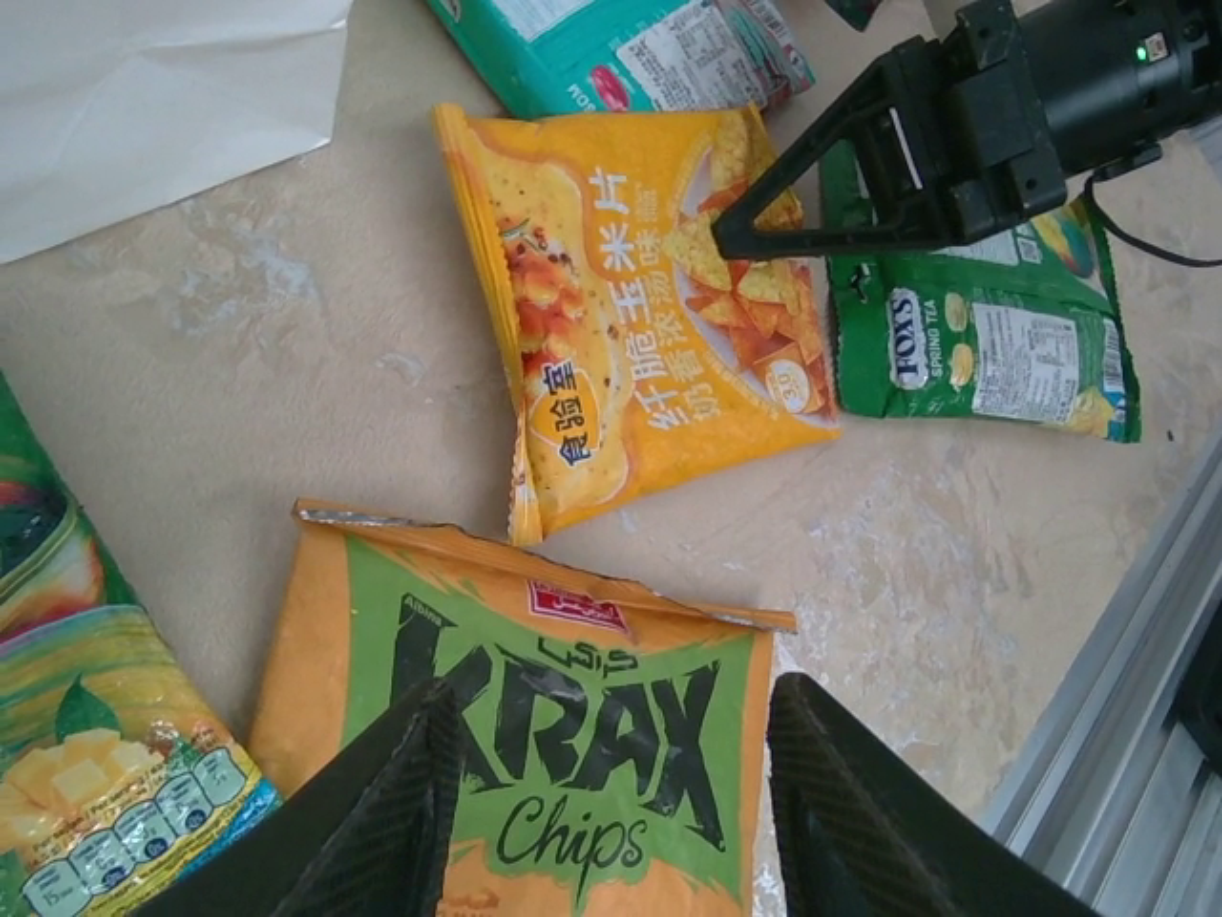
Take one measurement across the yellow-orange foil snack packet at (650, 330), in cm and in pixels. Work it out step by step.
Real size ≈ 12.7 cm
Opposite edges: (611, 113), (679, 483)
Size in the image = √((679 − 611)² + (483 − 113)²) = 376 px
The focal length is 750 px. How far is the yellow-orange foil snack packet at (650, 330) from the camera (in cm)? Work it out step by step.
Distance from the camera = focal length × real size ÷ size in the image = 750 × 12.7 ÷ 376 = 25.3 cm
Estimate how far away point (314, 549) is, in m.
0.19
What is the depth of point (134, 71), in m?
0.16
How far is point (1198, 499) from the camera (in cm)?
40.2
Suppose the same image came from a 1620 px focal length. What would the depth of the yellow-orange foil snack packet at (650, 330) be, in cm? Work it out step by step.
Distance from the camera = focal length × real size ÷ size in the image = 1620 × 12.7 ÷ 376 = 54.7 cm
